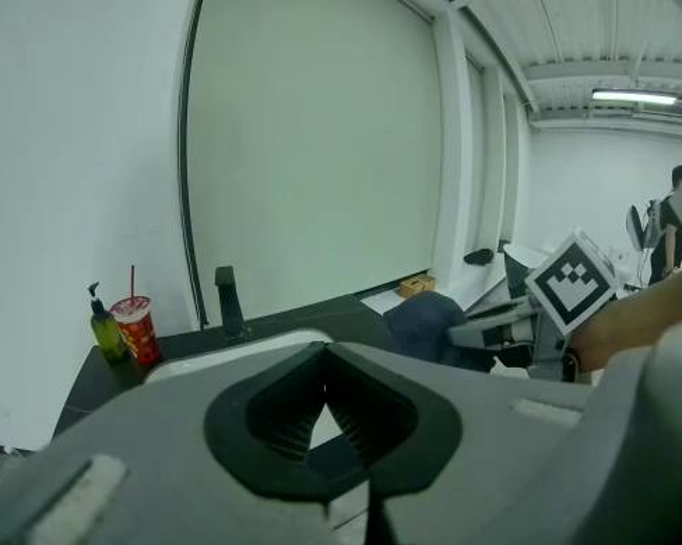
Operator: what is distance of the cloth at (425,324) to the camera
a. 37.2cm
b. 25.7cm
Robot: b. 25.7cm
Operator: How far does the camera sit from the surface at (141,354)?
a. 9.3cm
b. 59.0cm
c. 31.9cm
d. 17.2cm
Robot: c. 31.9cm
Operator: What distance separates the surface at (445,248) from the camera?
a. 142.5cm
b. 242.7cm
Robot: a. 142.5cm
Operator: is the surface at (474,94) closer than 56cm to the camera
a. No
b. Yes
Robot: a. No
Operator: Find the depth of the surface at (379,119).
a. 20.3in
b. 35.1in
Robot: b. 35.1in
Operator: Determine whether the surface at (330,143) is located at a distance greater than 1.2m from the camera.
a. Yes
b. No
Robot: b. No
